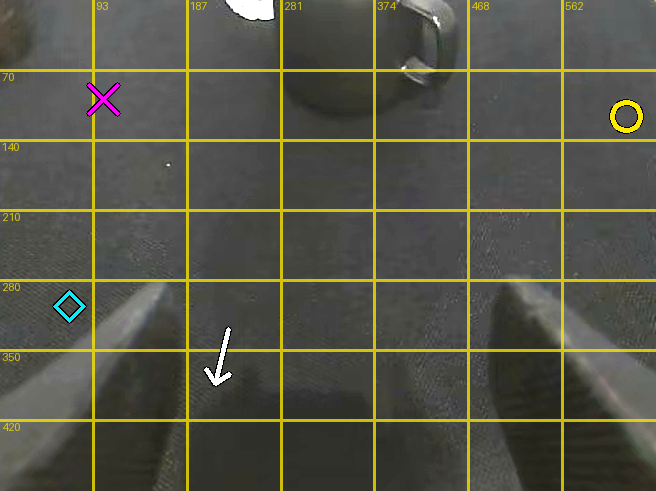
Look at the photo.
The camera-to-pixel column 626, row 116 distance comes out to 297 mm.
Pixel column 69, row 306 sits 266 mm from the camera.
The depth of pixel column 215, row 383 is 241 mm.
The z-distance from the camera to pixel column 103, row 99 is 337 mm.
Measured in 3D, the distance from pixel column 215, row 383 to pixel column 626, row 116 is 219 mm.
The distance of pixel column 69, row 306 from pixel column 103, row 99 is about 123 mm.
